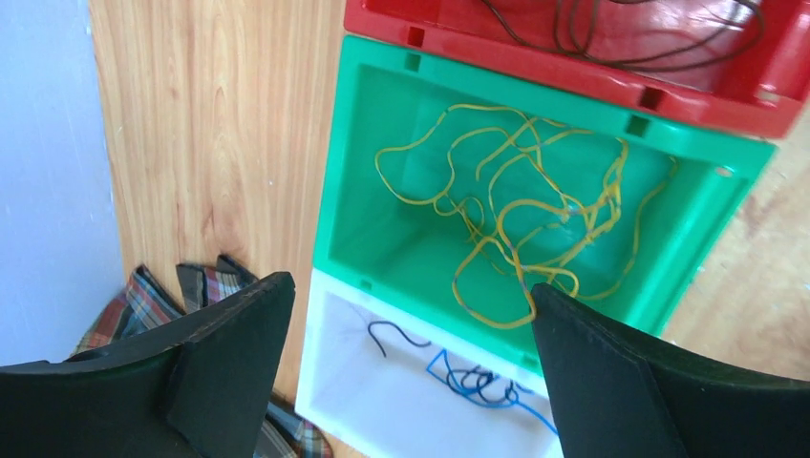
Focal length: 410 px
To grab the green plastic bin near (x=392, y=248), do I steer left or right?
1. left
2. right
1. left

Along the direction of approach, how far does the red plastic bin near (x=710, y=104) lie ahead of the tips?
1. 1.8 centimeters
2. 0.4 centimeters
3. 3.7 centimeters
4. 0.9 centimeters
3. 3.7 centimeters

Would the hand remain short of the green plastic bin near (x=392, y=248) following a 10 centimeters forward move along its axis?
1. Yes
2. No
2. No

The red plastic bin near (x=710, y=104) sits on which side of the fingers, left or right?
1. left
2. right
2. right

